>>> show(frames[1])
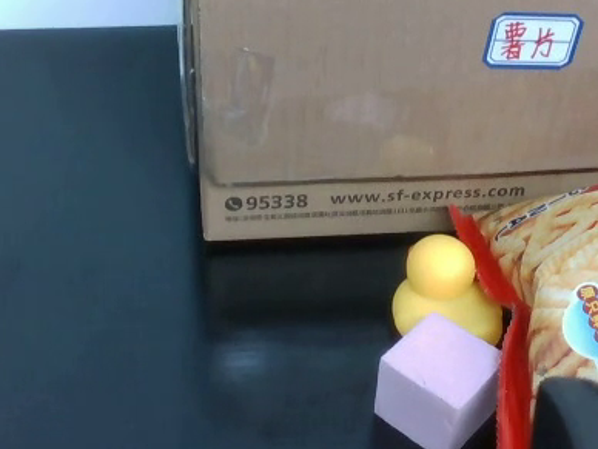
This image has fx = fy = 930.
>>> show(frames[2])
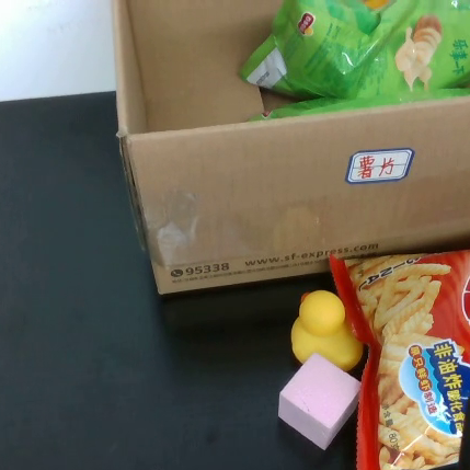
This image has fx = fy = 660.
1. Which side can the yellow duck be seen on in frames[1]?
right
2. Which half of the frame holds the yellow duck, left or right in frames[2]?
right
